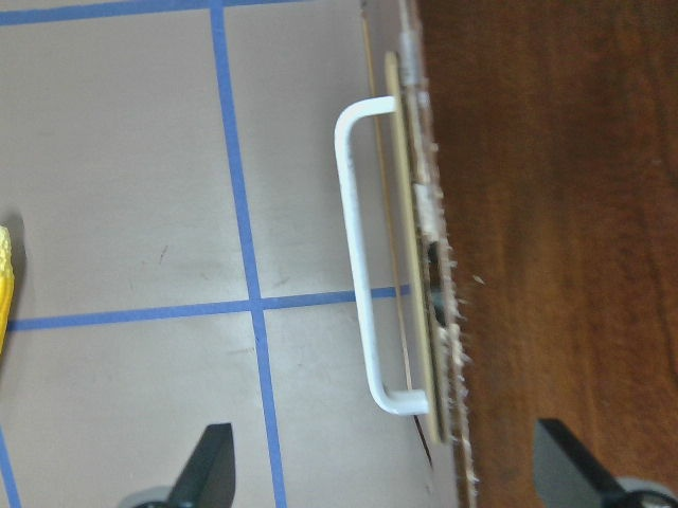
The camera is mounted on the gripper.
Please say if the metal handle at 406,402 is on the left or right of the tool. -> Right
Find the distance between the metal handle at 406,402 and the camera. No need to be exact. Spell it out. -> Twenty-seven centimetres
